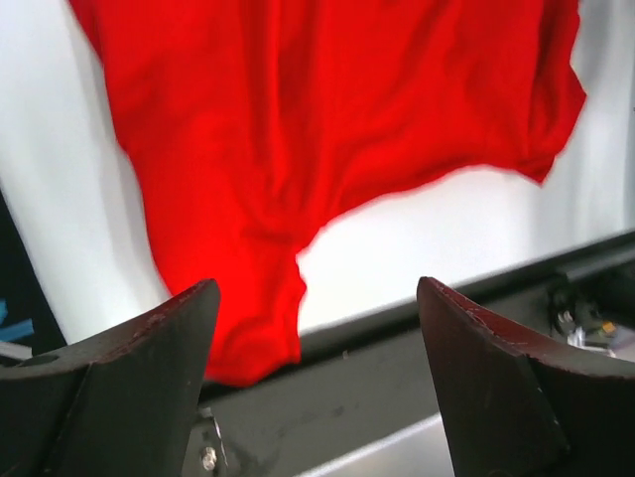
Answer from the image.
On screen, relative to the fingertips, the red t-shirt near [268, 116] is higher.
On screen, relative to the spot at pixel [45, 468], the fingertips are higher.
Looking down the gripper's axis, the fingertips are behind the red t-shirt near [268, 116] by 18.1 centimetres.
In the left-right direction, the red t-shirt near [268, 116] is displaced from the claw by 3.8 centimetres to the left.
